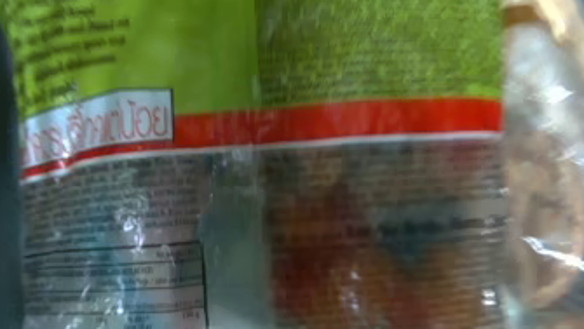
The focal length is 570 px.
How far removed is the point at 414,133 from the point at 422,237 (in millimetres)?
25

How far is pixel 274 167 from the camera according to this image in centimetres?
13.8

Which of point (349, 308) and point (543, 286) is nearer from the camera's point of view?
point (349, 308)

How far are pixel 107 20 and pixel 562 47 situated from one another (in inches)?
4.85

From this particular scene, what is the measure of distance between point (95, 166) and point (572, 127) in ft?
0.44

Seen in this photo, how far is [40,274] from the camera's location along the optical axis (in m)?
0.14

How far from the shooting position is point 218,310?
0.14 m

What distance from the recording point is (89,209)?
141mm

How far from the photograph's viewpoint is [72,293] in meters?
0.14

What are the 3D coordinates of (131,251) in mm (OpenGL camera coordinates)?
(-40, -22, -138)

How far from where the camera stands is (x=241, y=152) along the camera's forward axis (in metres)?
0.14

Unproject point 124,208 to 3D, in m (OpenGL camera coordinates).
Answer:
(-0.042, -0.011, -0.140)

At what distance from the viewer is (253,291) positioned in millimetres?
135

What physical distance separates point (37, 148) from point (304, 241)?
74mm

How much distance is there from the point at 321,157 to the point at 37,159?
2.93 inches

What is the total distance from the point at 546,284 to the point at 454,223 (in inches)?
2.13

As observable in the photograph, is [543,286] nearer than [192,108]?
No

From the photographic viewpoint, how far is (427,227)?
0.450 feet

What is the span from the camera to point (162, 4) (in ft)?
0.47

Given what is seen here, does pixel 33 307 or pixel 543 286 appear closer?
pixel 33 307

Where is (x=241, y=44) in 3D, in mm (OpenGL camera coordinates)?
(-12, 29, -142)
